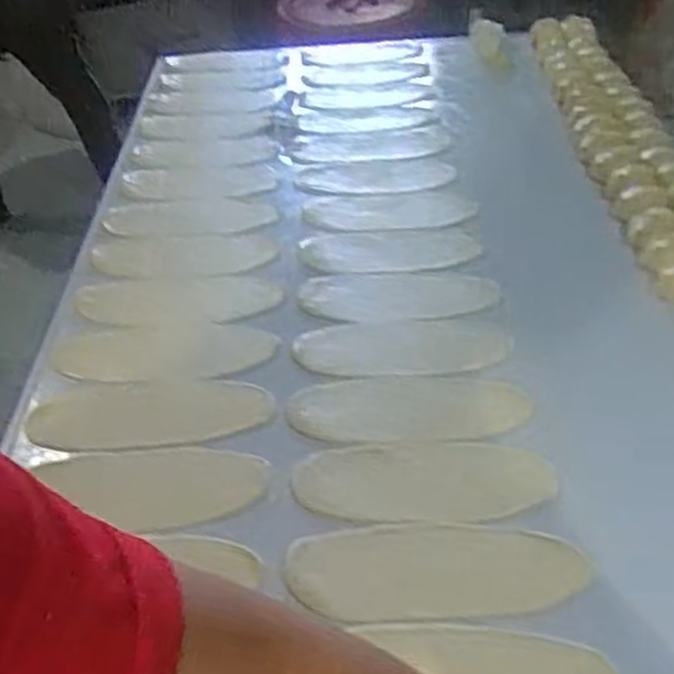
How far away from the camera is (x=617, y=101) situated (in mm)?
1206

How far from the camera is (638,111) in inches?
45.52

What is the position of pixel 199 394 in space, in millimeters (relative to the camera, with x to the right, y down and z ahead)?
(-137, 58, 789)

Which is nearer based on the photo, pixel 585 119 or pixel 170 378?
pixel 170 378

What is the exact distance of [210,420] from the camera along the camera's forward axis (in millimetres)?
759

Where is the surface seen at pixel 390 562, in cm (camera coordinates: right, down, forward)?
(4.5, 18.8, 64.9)

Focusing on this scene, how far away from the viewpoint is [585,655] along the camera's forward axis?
1.803 ft

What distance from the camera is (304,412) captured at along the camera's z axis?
2.516ft

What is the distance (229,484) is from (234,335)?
21.5 cm

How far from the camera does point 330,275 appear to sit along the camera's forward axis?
937 mm

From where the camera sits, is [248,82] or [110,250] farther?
[248,82]

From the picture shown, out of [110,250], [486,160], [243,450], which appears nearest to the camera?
[243,450]

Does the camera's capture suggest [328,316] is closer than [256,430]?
No

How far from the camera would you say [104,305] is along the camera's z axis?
930 mm

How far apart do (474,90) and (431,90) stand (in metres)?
0.074

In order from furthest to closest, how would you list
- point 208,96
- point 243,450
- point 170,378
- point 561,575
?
point 208,96
point 170,378
point 243,450
point 561,575

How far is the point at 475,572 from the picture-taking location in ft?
2.095

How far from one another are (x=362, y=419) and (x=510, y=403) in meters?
0.144

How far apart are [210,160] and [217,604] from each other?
969 millimetres

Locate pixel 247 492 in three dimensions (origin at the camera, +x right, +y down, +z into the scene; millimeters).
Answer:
(-79, 137, 687)

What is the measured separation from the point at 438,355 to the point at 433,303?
0.086 metres

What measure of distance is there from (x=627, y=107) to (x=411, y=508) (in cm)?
78.9

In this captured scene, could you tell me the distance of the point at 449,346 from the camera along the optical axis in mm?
836
